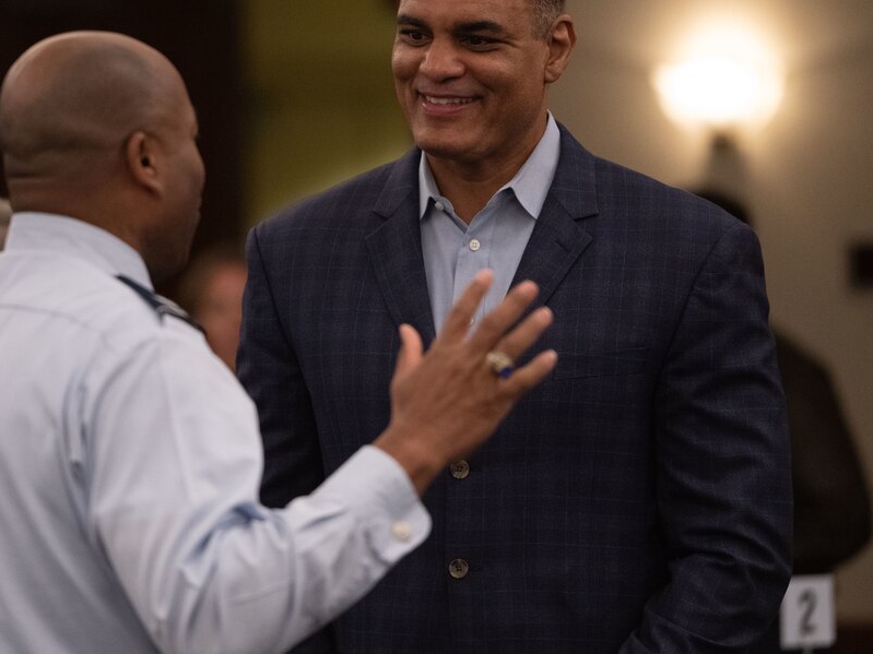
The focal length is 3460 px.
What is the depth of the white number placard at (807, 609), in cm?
621.9
